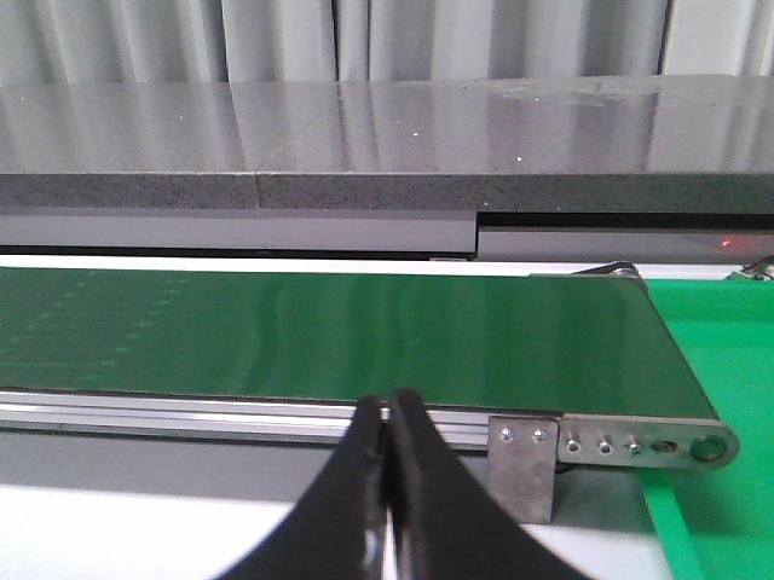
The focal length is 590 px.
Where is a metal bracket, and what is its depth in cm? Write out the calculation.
Location: (523, 441)
Opposite edges: (489, 470), (554, 470)
Size in the image = 554 - 489 = 65 px
Actual size ~ 3.2 cm
Depth = focal length * actual size / size in the image = 590 * 3.2 / 65 = 29.0 cm
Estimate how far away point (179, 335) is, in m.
0.368
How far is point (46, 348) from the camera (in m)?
0.360
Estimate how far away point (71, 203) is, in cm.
61.1
